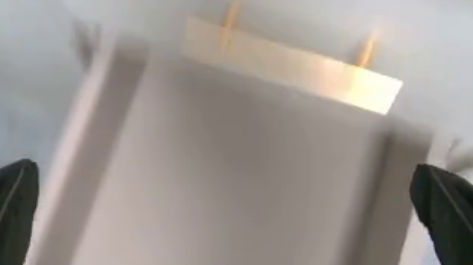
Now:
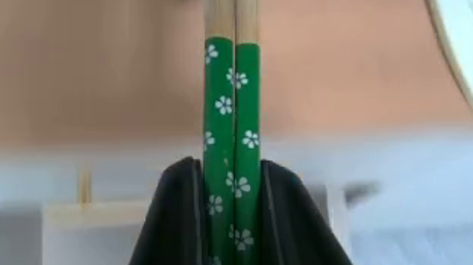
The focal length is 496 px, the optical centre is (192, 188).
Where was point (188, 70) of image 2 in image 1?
out of view
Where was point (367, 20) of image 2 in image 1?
out of view
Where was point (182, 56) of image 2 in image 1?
out of view
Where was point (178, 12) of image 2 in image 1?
out of view
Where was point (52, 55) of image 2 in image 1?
out of view
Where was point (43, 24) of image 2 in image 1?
out of view
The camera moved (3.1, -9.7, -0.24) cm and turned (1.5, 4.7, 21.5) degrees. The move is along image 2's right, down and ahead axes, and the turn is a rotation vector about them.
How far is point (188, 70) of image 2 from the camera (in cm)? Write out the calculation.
Same point in image 1: out of view, so can't triangulate
Depth ≈ 22.7 cm
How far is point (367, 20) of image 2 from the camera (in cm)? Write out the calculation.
Same point in image 1: out of view, so can't triangulate
Depth ≈ 23.6 cm
